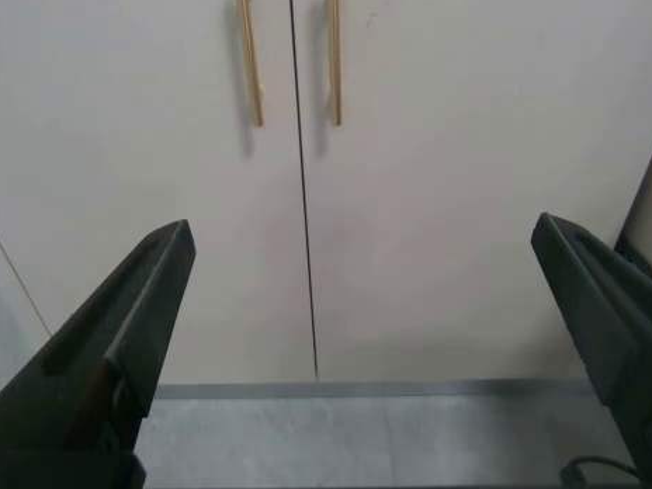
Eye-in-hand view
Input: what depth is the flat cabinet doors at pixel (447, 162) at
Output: 51.6 centimetres
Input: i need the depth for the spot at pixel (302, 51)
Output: 44.1 centimetres
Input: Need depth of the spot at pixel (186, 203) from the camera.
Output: 53.7 centimetres
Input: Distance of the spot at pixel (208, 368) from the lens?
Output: 70.9 centimetres
